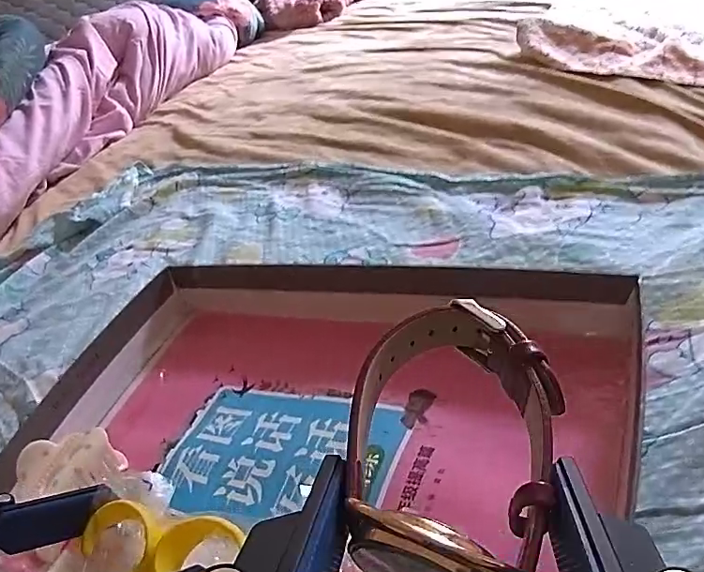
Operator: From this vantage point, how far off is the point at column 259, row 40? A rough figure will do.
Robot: ~1440mm.
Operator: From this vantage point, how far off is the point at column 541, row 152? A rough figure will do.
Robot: ~473mm.
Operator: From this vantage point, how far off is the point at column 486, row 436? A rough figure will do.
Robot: ~241mm.
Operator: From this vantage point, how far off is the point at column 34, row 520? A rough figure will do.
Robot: ~180mm.
